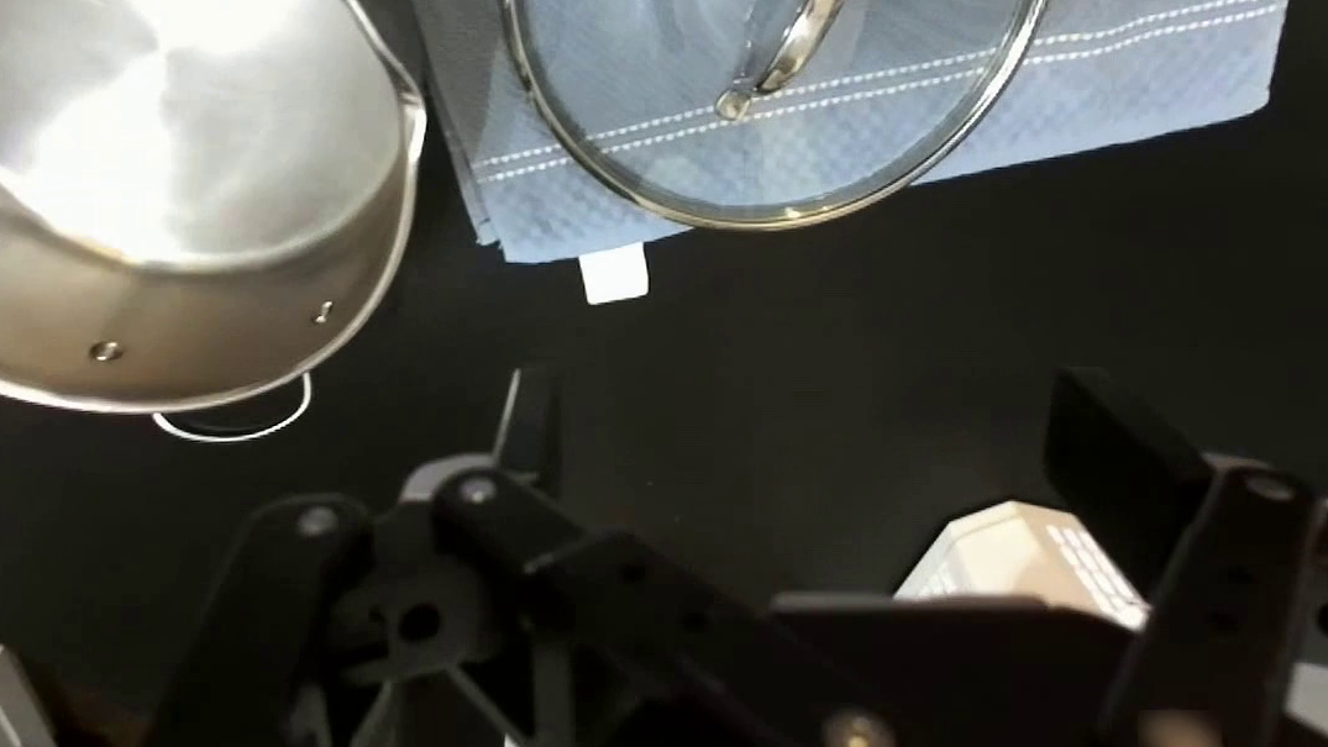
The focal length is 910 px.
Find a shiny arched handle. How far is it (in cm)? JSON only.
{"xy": [818, 10], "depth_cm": 37.3}
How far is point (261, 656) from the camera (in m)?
0.087
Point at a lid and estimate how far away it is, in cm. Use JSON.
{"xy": [714, 29], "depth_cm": 43.0}
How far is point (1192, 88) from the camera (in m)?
0.465
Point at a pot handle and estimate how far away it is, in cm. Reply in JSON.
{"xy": [204, 438], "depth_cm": 55.1}
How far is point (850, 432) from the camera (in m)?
0.596
